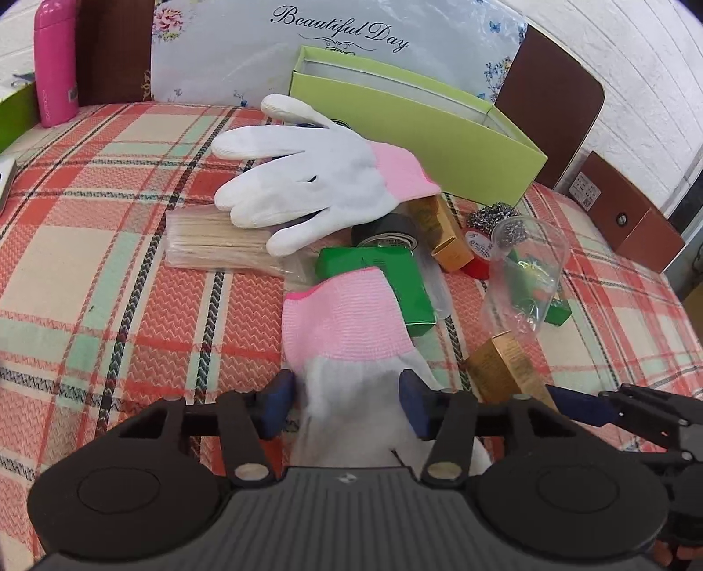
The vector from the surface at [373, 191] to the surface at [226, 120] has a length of 22.7 cm.
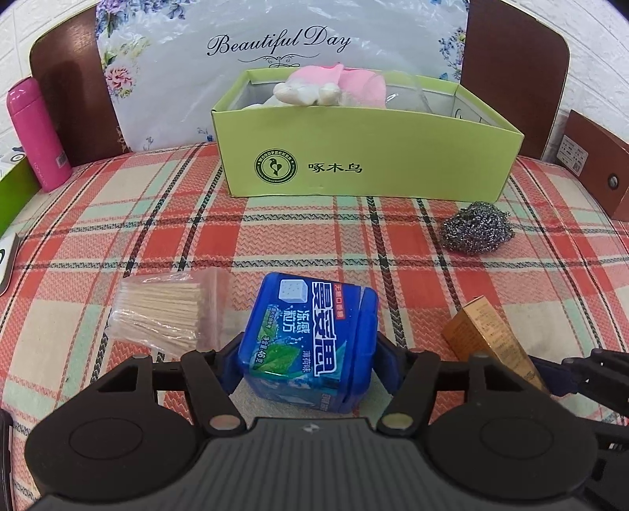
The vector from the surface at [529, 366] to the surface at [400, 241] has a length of 14.0 cm.
